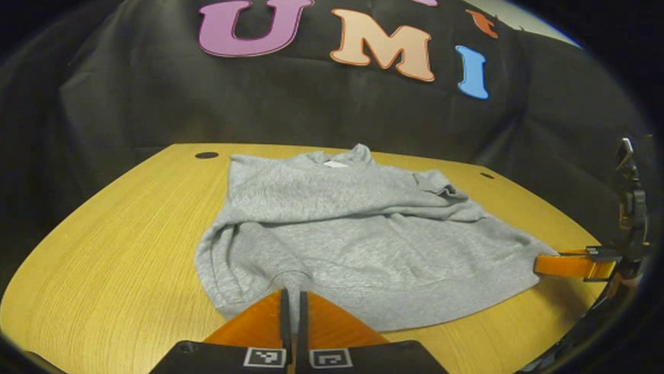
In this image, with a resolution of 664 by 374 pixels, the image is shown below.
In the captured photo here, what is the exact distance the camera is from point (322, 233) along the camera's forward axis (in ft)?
0.90

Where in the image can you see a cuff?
(437, 186)

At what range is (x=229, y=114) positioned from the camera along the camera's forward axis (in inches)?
25.70

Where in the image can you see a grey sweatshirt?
[344,231]

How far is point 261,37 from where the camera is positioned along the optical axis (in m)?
0.54

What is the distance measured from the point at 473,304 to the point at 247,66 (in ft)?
2.52

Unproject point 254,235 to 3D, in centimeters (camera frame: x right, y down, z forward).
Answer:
(-7.8, 5.5, 23.1)

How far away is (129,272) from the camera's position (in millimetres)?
157

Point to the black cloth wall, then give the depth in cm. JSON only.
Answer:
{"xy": [283, 101], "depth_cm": 69.5}

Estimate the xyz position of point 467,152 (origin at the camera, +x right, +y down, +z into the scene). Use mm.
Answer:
(528, -162, 835)

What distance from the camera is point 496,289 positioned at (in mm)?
200

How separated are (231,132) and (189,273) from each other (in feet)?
1.98

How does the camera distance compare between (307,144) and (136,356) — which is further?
(307,144)

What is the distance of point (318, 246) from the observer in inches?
9.77

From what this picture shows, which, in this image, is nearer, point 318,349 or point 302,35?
point 318,349

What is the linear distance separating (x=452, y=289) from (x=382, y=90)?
71.1cm

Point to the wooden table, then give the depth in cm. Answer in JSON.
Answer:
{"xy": [116, 262], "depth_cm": 16.3}

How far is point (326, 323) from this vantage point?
3.97 inches

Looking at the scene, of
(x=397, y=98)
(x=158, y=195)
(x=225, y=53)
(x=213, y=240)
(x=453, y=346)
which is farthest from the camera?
(x=397, y=98)

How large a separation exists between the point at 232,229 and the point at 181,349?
0.650ft

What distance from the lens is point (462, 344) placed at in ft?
0.46
